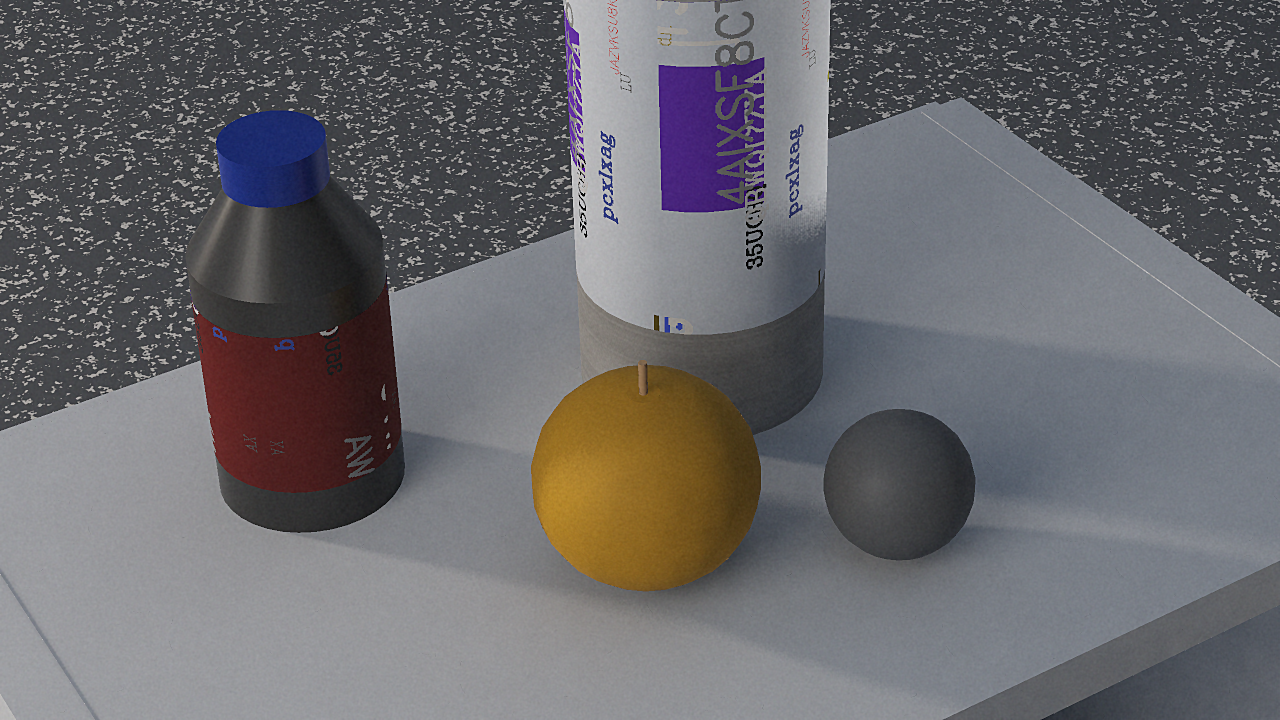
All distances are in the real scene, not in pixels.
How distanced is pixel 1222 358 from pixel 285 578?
0.300 metres

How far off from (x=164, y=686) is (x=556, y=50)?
1.579 meters

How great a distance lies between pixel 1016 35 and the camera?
2.262 meters

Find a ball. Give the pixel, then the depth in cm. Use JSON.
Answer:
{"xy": [899, 484], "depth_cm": 73.1}

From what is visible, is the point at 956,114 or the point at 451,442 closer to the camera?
the point at 451,442

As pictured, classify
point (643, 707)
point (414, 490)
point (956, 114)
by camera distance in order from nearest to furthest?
point (643, 707), point (414, 490), point (956, 114)

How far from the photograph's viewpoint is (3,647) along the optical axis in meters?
0.737

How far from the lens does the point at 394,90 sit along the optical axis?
2213 mm

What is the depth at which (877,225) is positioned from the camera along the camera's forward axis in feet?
2.953

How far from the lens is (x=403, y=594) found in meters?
0.752

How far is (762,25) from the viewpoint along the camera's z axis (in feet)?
2.383

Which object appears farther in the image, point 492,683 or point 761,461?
point 761,461

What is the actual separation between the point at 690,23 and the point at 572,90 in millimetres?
56

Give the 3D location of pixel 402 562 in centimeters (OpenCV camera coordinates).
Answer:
(-6.8, 5.8, 76.3)

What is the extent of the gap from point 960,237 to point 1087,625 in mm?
196

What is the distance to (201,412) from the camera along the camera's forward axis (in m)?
0.824

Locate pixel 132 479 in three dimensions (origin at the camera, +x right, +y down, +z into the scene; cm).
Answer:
(-15.2, 3.6, 79.8)

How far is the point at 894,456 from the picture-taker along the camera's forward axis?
73.3 centimetres
